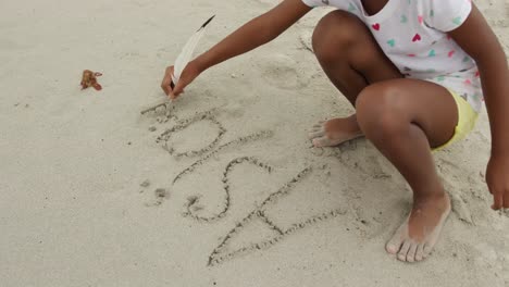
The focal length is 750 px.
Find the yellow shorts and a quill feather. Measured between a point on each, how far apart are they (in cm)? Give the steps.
Yellow shorts: at (462, 120), depth ≈ 152.3 cm
Quill feather: at (188, 52), depth ≈ 182.6 cm
Difference in the image plane ≈ 60.8 cm
Depth difference = 182.6 - 152.3 = 30.3 cm
Straight-line distance = √(difference in the image plane² + depth difference²) = √(60.8² + 30.3²) = 67.9 cm
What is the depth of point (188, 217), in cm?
160.7
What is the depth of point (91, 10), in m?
2.287
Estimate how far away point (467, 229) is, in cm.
158.3
